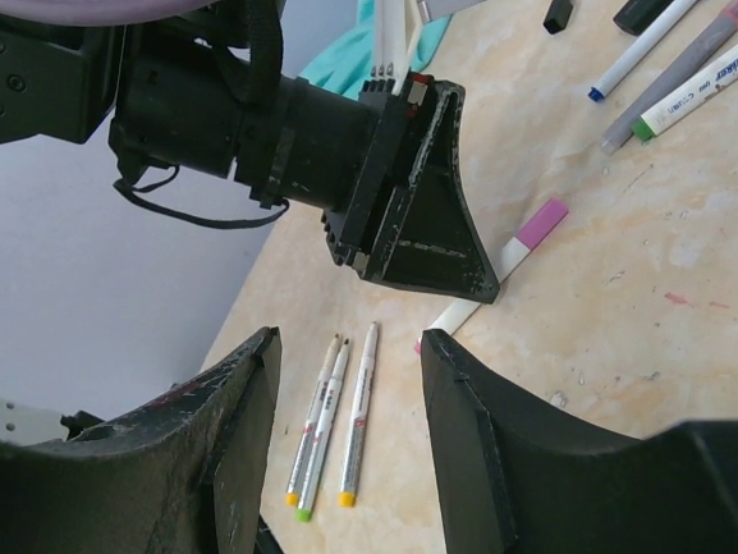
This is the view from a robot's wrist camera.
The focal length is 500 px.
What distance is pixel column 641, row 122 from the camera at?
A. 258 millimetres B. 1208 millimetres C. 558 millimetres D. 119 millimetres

A

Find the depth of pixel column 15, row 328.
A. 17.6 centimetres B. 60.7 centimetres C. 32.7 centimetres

B

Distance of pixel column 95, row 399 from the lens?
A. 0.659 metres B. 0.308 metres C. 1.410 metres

A

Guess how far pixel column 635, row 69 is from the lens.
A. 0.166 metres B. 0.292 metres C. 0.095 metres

B

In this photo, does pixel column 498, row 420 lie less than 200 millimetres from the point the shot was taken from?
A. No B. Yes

B

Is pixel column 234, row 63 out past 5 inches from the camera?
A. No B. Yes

B

